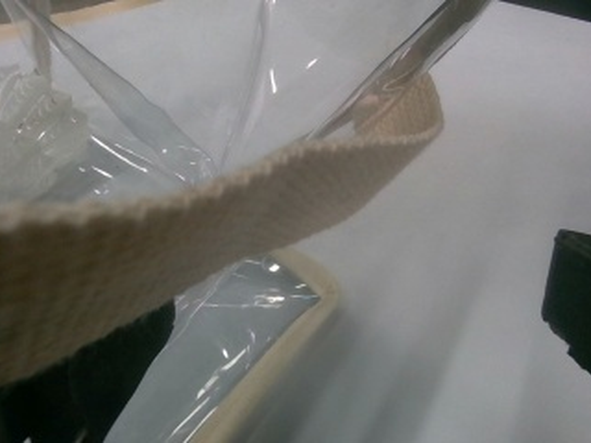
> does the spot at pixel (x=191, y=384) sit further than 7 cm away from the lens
Yes
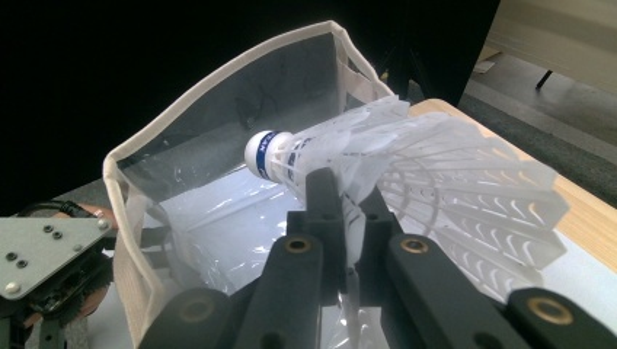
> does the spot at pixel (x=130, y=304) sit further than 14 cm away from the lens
Yes
